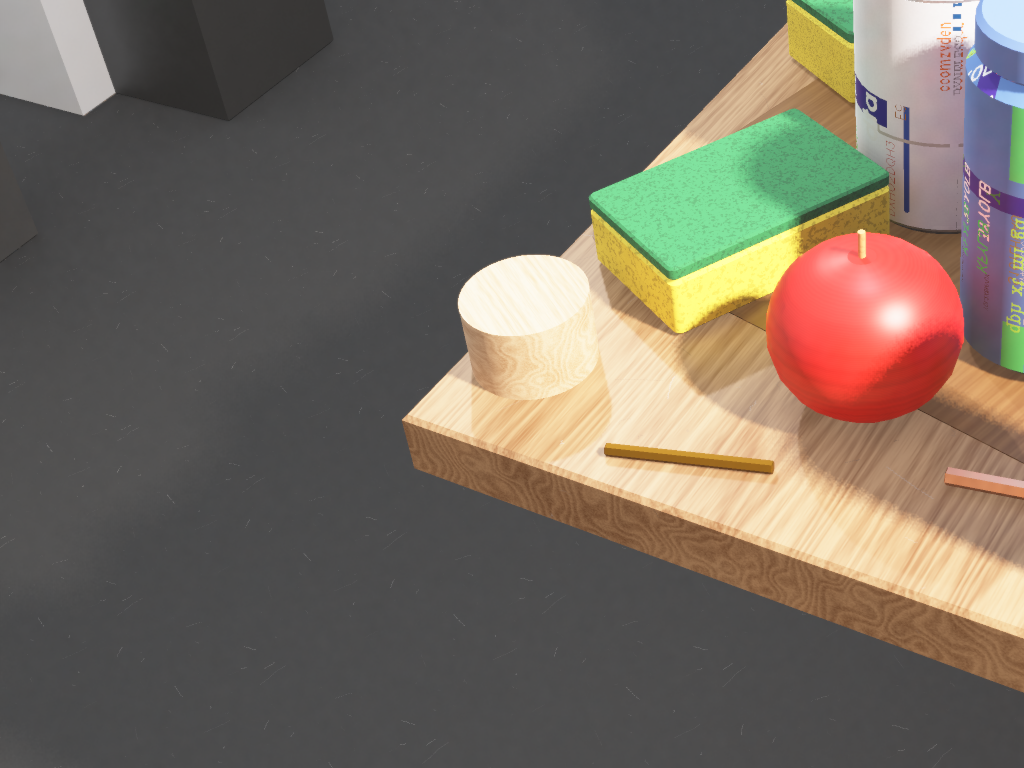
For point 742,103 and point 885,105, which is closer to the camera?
point 885,105

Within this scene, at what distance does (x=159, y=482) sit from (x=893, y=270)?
46.10 inches

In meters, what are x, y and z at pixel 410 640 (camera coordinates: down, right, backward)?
(0.219, -0.087, -1.403)

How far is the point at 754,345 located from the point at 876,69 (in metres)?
0.12

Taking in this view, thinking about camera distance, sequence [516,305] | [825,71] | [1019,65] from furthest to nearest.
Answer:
[825,71]
[516,305]
[1019,65]

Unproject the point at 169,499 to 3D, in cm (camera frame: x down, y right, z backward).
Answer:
(11.2, -33.2, -159.0)

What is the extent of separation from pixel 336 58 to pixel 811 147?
164.0cm

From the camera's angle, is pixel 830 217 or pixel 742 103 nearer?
pixel 830 217

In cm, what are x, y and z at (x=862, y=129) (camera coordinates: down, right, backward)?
(-10.2, 14.0, -65.7)

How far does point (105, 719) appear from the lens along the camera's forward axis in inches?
54.68

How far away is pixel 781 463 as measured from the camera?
22.69 inches

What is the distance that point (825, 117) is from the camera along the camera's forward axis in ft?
2.43

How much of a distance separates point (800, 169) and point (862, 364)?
134mm

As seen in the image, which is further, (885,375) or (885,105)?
(885,105)

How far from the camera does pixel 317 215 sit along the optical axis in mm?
1935

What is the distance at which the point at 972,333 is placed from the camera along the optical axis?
0.59 metres

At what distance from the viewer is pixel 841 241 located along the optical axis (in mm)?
567

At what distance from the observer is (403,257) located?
6.042 feet

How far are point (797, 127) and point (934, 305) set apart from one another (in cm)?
15.3

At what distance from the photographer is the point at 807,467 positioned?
573mm

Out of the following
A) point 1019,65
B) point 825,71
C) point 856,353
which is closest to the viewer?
point 1019,65

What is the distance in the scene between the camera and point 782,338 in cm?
56.2

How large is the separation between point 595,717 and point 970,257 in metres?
0.80
